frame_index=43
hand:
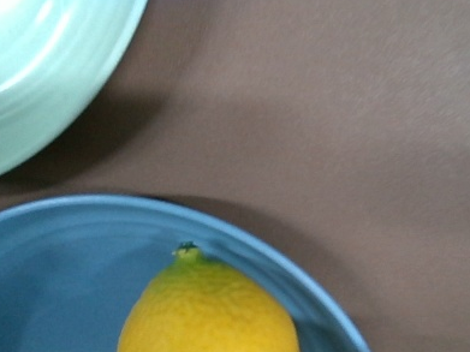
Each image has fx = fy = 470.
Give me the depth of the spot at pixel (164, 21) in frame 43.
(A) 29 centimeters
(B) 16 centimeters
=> (B) 16 centimeters
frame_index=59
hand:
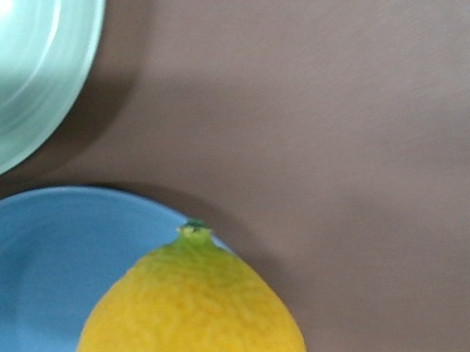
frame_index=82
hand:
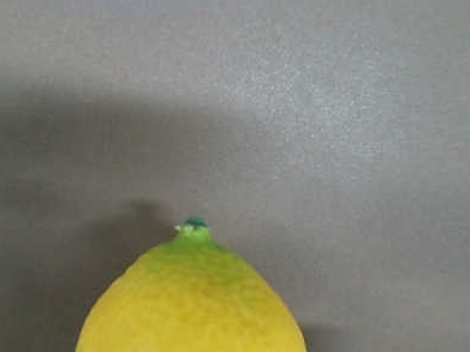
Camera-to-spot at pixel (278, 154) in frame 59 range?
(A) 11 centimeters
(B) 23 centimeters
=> (B) 23 centimeters
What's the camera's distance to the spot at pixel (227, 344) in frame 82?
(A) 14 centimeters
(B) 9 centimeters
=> (B) 9 centimeters
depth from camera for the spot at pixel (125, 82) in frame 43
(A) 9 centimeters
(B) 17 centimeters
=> (B) 17 centimeters
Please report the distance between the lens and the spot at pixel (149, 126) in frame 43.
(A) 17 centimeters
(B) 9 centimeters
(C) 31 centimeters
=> (A) 17 centimeters
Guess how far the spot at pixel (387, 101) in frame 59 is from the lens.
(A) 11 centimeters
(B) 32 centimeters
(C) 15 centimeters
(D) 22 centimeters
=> (D) 22 centimeters
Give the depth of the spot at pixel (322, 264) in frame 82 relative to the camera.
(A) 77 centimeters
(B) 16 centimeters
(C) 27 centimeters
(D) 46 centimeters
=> (B) 16 centimeters
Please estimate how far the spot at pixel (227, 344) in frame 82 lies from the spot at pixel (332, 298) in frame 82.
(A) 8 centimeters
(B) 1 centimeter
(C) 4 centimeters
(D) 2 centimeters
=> (A) 8 centimeters
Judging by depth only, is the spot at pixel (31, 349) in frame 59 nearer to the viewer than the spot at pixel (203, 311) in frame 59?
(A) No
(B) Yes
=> (A) No
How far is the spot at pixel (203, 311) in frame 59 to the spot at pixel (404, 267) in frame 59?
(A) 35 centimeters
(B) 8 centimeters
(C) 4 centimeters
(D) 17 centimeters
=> (D) 17 centimeters
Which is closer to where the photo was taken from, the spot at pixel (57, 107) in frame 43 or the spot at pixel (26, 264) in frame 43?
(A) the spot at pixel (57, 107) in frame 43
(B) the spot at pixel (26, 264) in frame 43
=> (A) the spot at pixel (57, 107) in frame 43
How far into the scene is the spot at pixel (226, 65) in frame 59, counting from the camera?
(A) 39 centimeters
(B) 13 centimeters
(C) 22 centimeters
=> (C) 22 centimeters
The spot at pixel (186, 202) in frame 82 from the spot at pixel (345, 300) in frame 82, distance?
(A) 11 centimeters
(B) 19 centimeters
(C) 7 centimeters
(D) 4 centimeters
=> (C) 7 centimeters
